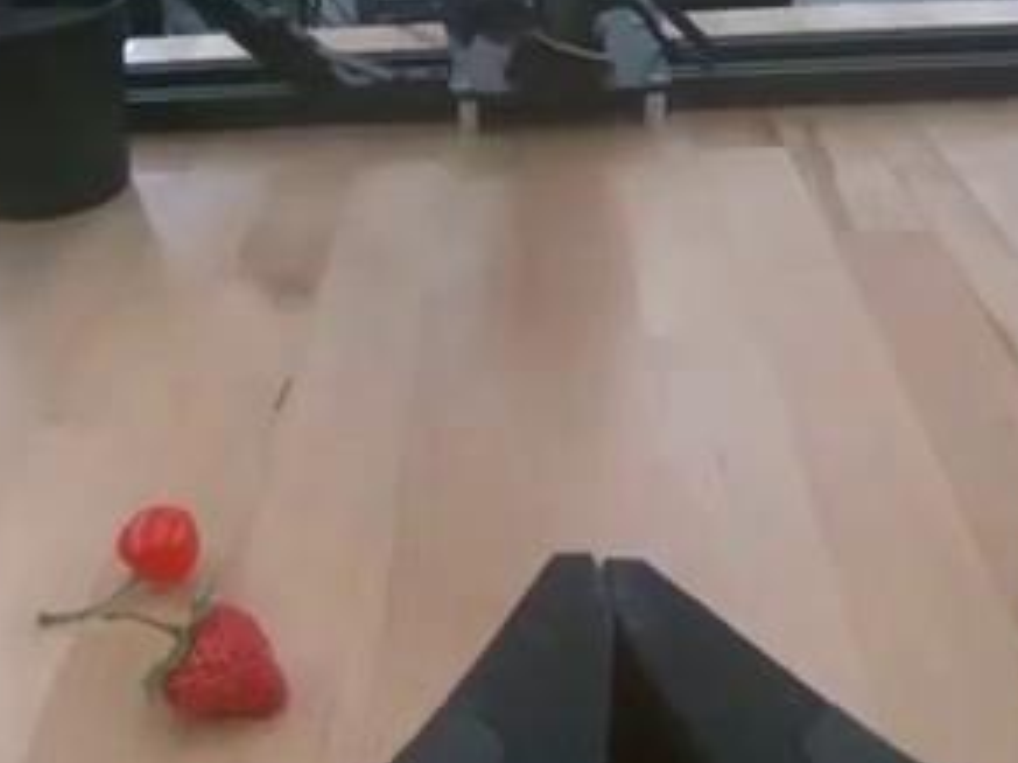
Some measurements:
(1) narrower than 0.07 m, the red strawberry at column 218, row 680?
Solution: Yes
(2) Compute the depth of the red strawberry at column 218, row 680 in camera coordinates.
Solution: 31.0 cm
